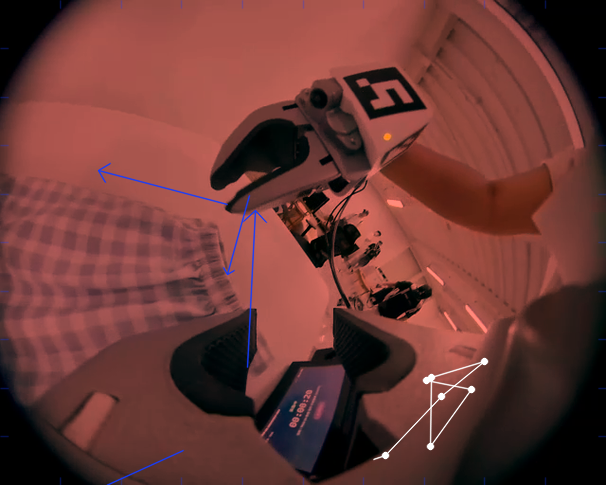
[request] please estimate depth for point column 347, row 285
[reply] About 359.3 centimetres.
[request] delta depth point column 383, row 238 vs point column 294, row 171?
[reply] About 416.3 centimetres.
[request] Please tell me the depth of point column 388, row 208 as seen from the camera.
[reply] About 430.3 centimetres.
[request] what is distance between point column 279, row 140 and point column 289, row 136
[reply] About 1.1 centimetres.
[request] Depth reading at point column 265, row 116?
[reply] About 12.0 centimetres.
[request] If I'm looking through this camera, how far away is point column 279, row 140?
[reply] About 13.5 centimetres.
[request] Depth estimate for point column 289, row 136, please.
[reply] About 13.1 centimetres.
